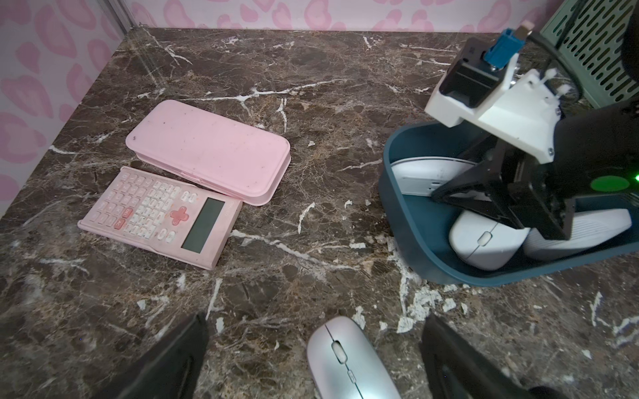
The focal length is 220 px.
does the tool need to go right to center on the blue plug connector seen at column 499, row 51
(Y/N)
Y.
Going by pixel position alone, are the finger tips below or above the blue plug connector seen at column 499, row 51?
The finger tips appear below the blue plug connector seen at column 499, row 51 in the 2D image.
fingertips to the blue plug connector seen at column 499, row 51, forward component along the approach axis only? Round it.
11 cm in the pointing direction.
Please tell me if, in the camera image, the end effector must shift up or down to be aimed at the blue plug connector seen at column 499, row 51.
Up, toward the blue plug connector seen at column 499, row 51.
